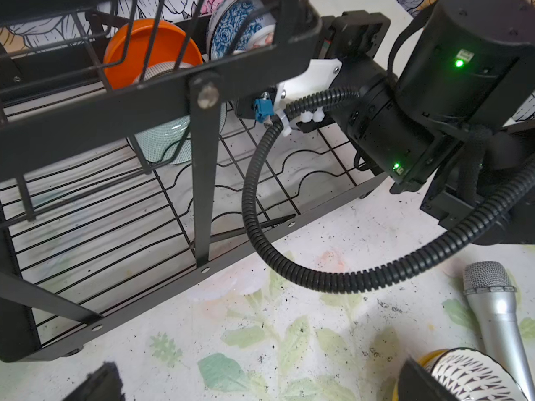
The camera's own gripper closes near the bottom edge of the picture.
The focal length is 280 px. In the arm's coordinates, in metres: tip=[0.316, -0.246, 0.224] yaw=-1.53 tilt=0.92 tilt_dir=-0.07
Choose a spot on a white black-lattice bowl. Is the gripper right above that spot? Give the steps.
White black-lattice bowl: pixel (465, 370)
Going straight down, the gripper lands at: (228, 371)
Offset right in the picture: about 0.222 m
Offset up in the picture: about -0.002 m
Picture right, in the arm's axes = (cos(yaw), sin(yaw)) = (cos(-1.53), sin(-1.53)) = (0.041, -0.999)
Picture up, in the arm's axes = (-sin(yaw), cos(yaw)) = (0.999, 0.041)
Move = offset right * picture right + offset up * picture up = 0.222 * (0.041, -0.999) + (-0.002) * (0.999, 0.041) = (0.007, -0.222) m
Target = tip + move = (0.316, -0.246) + (0.007, -0.222) = (0.323, -0.468) m
Distance to move = sqrt(0.007^2 + (-0.222)^2) = 0.222 m
Lined up (within 0.02 m)? 0.222 >= 0.02, so no
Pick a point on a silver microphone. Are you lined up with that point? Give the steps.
Silver microphone: pixel (488, 286)
Going straight down, the gripper lands at: (228, 371)
Offset right in the picture: about 0.287 m
Offset up in the picture: about 0.075 m
Picture right, in the arm's axes = (cos(yaw), sin(yaw)) = (cos(-1.53), sin(-1.53)) = (0.041, -0.999)
Picture up, in the arm's axes = (-sin(yaw), cos(yaw)) = (0.999, 0.041)
Move = offset right * picture right + offset up * picture up = 0.287 * (0.041, -0.999) + 0.075 * (0.999, 0.041) = (0.087, -0.284) m
Target = tip + move = (0.316, -0.246) + (0.087, -0.284) = (0.403, -0.530) m
Distance to move = sqrt(0.087^2 + (-0.284)^2) = 0.297 m
Lined up (within 0.02 m)? 0.297 >= 0.02, so no
